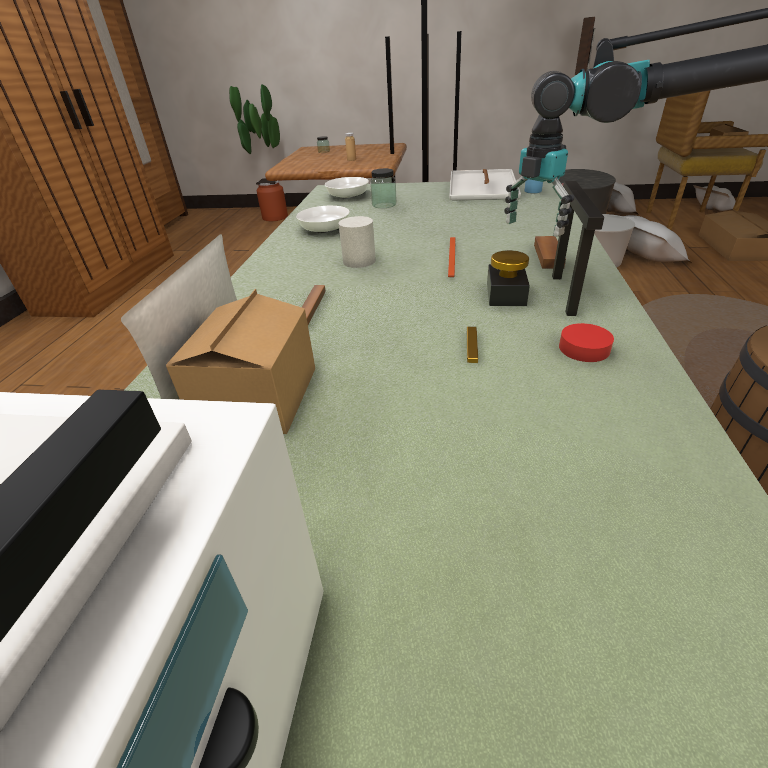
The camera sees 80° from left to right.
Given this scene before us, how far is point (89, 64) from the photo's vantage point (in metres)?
2.980

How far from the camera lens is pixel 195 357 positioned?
0.741 m

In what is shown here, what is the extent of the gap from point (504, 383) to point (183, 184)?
5205 millimetres

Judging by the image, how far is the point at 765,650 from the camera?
0.486 metres

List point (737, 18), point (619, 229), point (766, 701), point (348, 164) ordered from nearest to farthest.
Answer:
point (766, 701) → point (737, 18) → point (619, 229) → point (348, 164)

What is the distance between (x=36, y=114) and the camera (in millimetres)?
2618

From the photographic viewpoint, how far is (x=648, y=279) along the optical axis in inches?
121.20

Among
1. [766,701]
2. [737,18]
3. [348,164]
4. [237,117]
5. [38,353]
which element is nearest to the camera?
[766,701]

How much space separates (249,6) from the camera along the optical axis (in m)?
3.960

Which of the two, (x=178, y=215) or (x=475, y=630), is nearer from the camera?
(x=475, y=630)

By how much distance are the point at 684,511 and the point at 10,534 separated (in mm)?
724

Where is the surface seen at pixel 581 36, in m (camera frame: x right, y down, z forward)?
(1.594, -2.805, 3.711)

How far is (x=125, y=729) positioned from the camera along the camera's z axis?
21.4 cm

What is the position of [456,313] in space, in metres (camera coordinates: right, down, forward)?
(0.175, -0.170, 1.109)

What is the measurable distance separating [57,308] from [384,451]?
327.1 centimetres

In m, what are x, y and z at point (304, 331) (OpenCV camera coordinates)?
(-0.151, -0.100, 0.872)

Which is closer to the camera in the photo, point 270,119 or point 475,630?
point 475,630

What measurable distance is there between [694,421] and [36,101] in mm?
3525

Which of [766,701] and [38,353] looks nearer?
[766,701]

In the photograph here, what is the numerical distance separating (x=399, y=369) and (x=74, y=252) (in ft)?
9.579

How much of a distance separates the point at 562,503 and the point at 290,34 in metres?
4.812

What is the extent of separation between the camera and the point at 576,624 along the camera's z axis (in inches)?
20.40

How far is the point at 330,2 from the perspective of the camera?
3.872 metres
